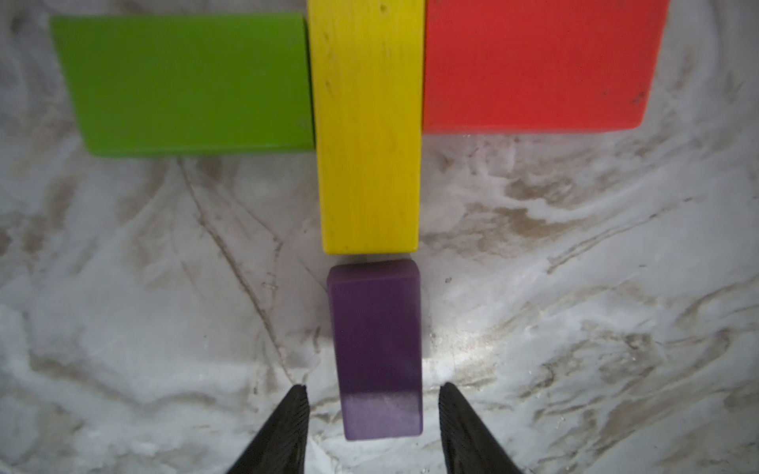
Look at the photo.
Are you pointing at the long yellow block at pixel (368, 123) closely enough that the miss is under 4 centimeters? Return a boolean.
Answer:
False
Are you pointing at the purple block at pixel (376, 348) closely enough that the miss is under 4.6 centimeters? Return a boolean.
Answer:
True
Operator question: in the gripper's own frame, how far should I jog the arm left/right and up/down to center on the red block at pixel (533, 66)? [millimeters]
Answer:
Aligning the claw with the red block at pixel (533, 66) in gripper coordinates takes 40 millimeters to the right and 96 millimeters up.
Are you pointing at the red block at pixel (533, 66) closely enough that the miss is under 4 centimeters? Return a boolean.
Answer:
False
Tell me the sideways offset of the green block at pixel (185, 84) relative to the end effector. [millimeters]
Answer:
Roughly 48 millimeters to the left for the green block at pixel (185, 84).
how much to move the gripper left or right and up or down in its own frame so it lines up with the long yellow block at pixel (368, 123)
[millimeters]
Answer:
Aligning the claw with the long yellow block at pixel (368, 123) in the gripper's frame takes 2 millimeters to the left and 83 millimeters up.
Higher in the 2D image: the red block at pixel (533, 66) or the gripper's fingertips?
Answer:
In the 2D image, the red block at pixel (533, 66) appears higher than the gripper's fingertips.
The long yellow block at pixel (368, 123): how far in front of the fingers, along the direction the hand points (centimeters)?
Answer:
1.4 centimeters in the pointing direction.
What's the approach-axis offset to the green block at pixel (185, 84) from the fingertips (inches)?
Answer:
About 0.6 inches.
